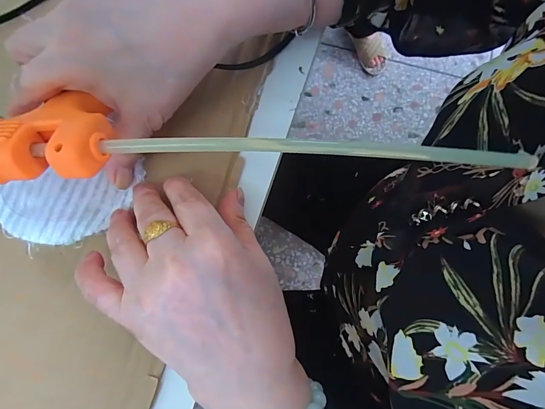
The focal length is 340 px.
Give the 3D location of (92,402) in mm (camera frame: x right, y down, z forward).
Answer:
(-107, 117, 198)

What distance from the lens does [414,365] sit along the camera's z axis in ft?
0.55

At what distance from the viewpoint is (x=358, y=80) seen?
47.37 inches

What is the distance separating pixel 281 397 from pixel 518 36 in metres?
0.27

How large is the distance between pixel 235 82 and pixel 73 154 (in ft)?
0.45

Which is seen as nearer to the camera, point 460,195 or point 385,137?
point 460,195

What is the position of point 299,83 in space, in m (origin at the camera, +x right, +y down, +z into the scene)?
(0.022, -0.096, 0.271)

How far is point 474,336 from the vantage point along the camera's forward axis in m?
0.14

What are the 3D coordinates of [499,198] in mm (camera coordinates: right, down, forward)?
(123, -3, 181)

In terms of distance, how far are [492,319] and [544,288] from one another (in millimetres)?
23

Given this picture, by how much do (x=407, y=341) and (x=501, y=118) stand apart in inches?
5.38

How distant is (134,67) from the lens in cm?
18.9

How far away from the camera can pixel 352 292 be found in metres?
0.30

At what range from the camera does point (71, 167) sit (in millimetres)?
168

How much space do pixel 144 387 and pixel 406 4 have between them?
327mm

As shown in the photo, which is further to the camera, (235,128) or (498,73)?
(235,128)

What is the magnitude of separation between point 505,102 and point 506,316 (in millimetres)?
121

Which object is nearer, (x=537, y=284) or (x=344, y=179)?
(x=537, y=284)

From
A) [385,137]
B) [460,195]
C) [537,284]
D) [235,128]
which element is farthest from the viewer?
[385,137]

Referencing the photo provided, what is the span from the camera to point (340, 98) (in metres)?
1.18

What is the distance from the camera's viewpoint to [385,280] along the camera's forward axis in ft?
0.75

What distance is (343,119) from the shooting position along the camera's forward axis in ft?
3.80

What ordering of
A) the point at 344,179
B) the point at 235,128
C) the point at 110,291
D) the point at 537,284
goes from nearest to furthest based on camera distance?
the point at 537,284 < the point at 110,291 < the point at 235,128 < the point at 344,179
